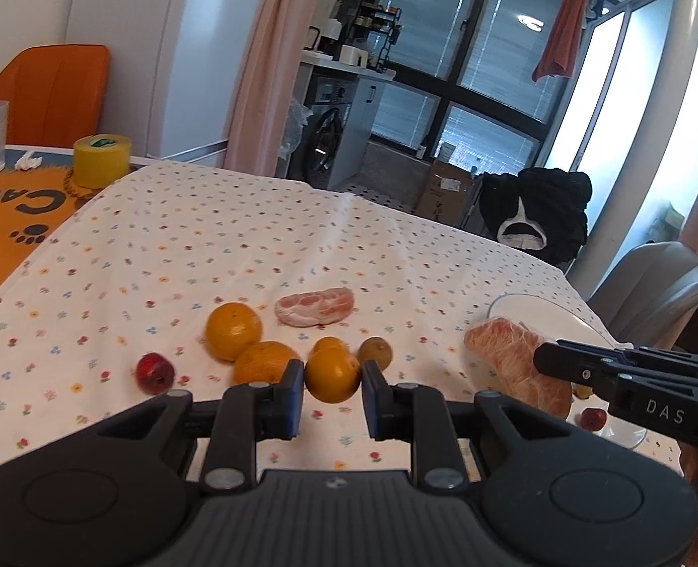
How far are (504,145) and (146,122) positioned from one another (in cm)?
251.4

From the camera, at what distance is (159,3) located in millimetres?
640

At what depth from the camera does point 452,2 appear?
7.063 feet

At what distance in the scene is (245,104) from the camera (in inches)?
42.09

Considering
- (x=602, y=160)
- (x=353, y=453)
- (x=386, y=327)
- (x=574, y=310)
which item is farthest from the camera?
(x=602, y=160)

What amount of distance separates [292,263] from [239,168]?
3.186ft

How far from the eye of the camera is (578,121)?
1.79m

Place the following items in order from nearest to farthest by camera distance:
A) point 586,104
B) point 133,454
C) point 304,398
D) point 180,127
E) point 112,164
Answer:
point 133,454 → point 304,398 → point 112,164 → point 180,127 → point 586,104

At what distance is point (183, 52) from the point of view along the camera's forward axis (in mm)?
731

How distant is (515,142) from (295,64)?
6.608ft

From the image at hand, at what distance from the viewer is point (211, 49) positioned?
0.82 m

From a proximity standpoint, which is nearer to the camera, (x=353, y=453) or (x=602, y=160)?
(x=353, y=453)

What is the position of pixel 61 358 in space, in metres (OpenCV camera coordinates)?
(-0.186, 0.049, 0.188)

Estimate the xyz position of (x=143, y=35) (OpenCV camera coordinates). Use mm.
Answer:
(-514, -629, 688)

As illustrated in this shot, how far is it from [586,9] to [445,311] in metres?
2.29

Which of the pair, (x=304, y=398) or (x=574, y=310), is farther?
(x=574, y=310)

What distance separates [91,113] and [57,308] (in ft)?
2.56

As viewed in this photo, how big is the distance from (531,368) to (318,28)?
69.91 inches

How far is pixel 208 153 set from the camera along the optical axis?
1060mm

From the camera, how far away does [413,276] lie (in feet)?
1.35

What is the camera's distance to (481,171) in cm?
267.4

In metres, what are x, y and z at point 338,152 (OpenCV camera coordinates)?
(-0.060, -0.805, 2.222)

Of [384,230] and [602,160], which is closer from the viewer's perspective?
[384,230]
